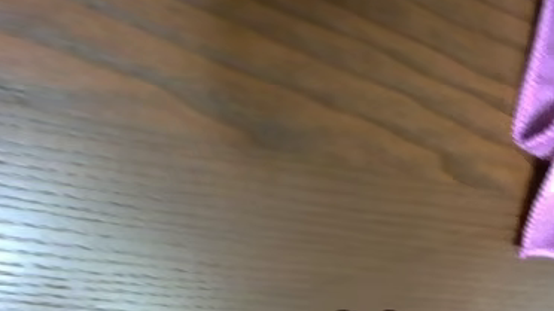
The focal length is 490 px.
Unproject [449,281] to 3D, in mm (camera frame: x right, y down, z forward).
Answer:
(79, 58, 211)

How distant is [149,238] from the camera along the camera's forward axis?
17.8cm

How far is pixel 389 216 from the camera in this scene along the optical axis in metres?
0.20

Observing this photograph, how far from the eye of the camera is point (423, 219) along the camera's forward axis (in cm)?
20.0

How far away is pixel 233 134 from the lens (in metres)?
0.17

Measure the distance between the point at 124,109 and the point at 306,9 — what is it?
0.227 ft

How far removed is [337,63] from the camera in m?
0.18

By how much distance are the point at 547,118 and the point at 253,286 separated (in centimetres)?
14.3

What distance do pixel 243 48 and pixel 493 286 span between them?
0.522 ft

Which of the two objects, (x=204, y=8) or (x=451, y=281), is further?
(x=451, y=281)

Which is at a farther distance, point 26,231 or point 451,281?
point 451,281

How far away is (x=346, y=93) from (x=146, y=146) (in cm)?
7.2

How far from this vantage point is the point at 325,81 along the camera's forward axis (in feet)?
0.58

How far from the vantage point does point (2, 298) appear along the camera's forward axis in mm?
172

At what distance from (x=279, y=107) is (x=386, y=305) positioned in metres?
0.10

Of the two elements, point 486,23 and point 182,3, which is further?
point 486,23

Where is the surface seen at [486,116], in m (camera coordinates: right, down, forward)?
(0.090, -0.017, 0.196)

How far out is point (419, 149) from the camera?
0.632 feet

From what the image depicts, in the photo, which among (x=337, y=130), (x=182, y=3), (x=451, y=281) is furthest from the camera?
(x=451, y=281)

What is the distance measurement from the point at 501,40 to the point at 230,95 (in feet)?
0.37

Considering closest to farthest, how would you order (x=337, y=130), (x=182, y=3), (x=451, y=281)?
(x=182, y=3), (x=337, y=130), (x=451, y=281)

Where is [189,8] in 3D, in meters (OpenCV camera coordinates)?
(-0.027, -0.047, 0.163)

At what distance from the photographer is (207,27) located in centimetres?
16.6
